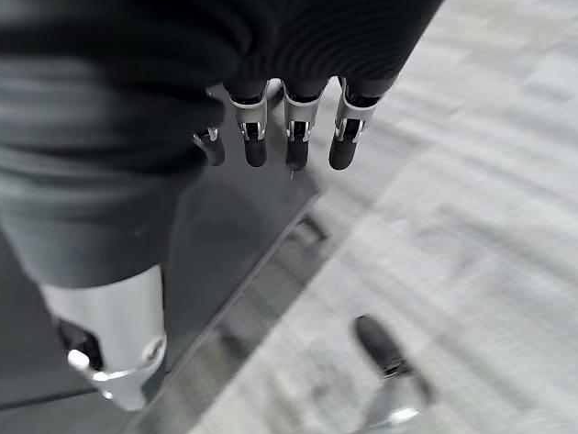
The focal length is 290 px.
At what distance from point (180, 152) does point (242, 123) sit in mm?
97

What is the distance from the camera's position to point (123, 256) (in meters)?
0.07

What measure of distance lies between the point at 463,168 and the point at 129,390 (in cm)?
72.6

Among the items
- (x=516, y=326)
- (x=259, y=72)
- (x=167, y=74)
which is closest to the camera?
(x=167, y=74)

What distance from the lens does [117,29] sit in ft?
0.15

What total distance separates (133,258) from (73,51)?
0.142 feet

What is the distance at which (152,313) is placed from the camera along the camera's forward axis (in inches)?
3.07

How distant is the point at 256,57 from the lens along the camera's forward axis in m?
0.07

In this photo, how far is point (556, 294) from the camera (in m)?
0.52

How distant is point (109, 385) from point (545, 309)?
2.180 ft

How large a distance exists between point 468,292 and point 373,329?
0.614 ft

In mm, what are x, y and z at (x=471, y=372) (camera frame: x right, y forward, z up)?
(316, 510, -270)

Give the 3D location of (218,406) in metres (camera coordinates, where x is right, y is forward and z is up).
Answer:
(-0.158, 0.633, -0.428)

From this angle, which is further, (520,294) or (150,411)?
(150,411)

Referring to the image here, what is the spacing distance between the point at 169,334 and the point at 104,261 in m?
0.42

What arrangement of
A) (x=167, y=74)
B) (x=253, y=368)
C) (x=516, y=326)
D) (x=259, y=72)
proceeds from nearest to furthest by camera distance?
(x=167, y=74), (x=259, y=72), (x=516, y=326), (x=253, y=368)

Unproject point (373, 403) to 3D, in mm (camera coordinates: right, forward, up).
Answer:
(157, 533, -346)

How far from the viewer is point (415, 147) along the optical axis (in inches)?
27.88

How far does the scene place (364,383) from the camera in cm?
55.0

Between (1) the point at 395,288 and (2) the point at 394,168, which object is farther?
(2) the point at 394,168

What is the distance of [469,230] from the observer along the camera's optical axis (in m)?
0.60

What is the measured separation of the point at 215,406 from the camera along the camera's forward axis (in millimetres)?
636
